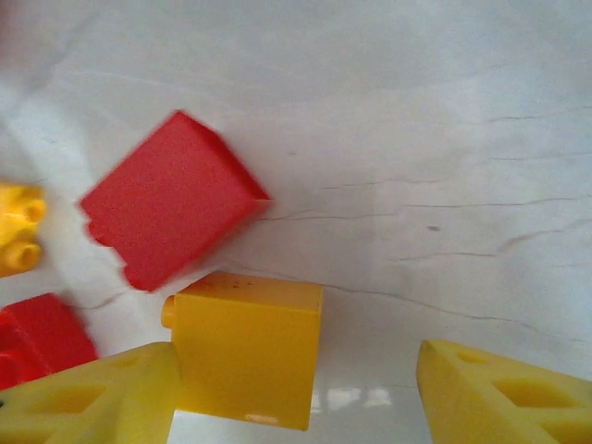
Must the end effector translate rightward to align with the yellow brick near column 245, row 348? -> No.
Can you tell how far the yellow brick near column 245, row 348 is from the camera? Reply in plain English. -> Looks like 0.090 m.
